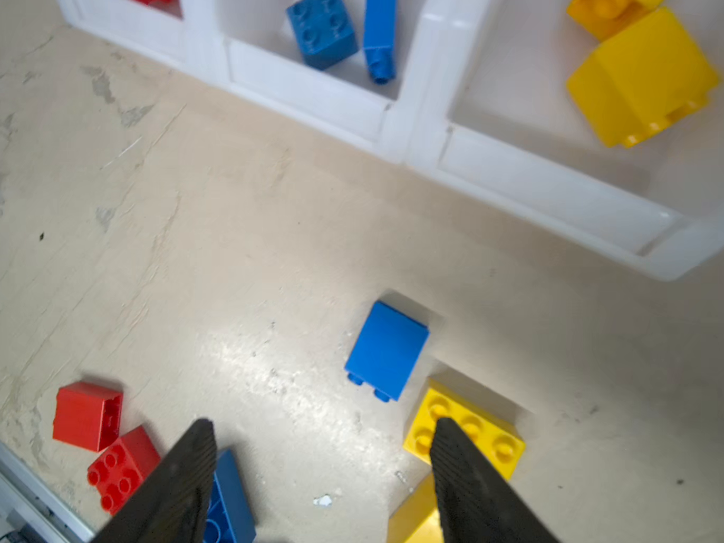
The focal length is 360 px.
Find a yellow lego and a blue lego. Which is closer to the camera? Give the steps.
Yellow lego: pixel (647, 77), depth: about 15.0 cm
Blue lego: pixel (391, 340), depth: about 18.8 cm
Comparison: 15.0 < 18.8
Closer to the camera: yellow lego
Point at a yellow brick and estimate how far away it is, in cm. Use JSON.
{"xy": [493, 435], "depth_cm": 17.0}
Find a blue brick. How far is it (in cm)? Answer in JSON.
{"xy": [380, 6], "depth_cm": 18.3}
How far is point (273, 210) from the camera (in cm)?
22.6
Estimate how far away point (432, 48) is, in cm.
13.6
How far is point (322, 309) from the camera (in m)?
0.21
